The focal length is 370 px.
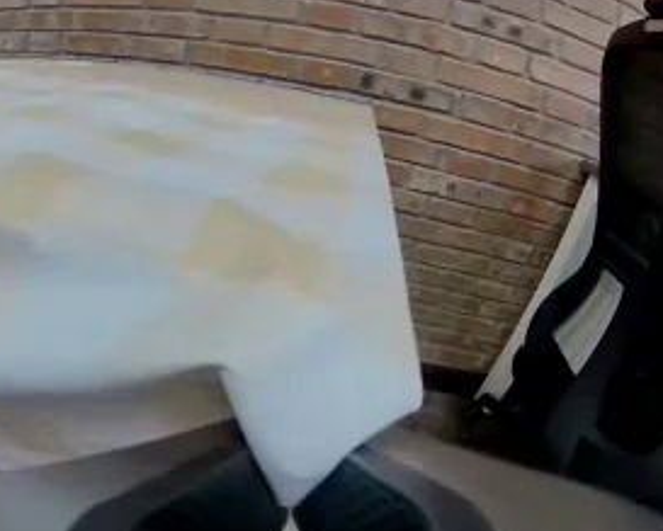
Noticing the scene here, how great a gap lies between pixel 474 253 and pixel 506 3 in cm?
57.6

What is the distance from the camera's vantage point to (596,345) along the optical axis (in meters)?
0.511

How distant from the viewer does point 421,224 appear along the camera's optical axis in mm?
874

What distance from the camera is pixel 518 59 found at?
67.8 centimetres

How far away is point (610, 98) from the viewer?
54.5 cm

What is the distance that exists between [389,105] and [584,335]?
578mm

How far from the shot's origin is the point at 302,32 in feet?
2.244

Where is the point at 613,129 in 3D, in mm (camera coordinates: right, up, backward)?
(503, 229, -546)

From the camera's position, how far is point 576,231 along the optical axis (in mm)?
789

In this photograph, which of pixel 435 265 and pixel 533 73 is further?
pixel 435 265

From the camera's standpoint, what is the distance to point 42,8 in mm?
650

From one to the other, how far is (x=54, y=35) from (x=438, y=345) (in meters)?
1.365

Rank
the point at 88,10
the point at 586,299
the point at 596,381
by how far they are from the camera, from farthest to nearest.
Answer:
the point at 88,10 > the point at 586,299 > the point at 596,381

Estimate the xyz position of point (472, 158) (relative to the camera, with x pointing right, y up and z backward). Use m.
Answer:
(0.322, 0.237, -0.790)

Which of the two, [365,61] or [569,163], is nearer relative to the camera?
[365,61]

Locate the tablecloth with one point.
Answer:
(69, 226)

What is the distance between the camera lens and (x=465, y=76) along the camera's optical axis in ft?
2.316

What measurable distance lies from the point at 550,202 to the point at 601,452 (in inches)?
22.32
